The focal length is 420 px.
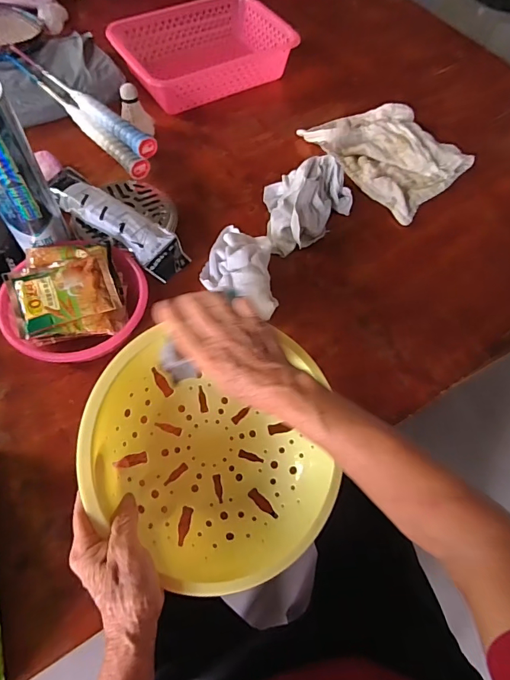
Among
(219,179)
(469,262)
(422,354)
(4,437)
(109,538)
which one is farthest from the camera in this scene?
(219,179)

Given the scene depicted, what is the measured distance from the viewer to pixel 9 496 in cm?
44.2

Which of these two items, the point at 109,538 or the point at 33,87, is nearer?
the point at 109,538

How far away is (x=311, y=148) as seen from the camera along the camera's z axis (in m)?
0.733

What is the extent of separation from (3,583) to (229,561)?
22.2cm

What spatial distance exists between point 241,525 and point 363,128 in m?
0.661

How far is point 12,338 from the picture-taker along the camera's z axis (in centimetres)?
48.1

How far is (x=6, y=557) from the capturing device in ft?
1.374

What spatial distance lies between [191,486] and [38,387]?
8.83 inches

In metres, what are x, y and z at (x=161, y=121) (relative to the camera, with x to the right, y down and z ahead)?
(-0.165, -0.385, 0.741)

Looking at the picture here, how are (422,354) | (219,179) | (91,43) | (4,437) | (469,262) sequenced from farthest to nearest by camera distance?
(91,43), (219,179), (469,262), (422,354), (4,437)

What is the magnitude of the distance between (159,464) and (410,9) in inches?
44.72

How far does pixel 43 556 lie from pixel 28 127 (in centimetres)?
66.0

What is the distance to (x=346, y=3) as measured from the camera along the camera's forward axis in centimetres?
98.6

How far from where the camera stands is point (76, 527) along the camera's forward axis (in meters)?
0.350

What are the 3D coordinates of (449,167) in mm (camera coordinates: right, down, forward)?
(324, -286, 697)

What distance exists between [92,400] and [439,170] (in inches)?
25.45

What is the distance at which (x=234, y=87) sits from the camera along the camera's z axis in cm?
77.4

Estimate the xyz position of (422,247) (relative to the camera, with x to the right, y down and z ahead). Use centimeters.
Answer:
(25.3, -13.9, 63.1)

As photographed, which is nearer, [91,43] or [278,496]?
[278,496]

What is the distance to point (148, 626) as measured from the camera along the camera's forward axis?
1.074 ft

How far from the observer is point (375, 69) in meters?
0.882

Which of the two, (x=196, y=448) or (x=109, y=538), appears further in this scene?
(x=196, y=448)
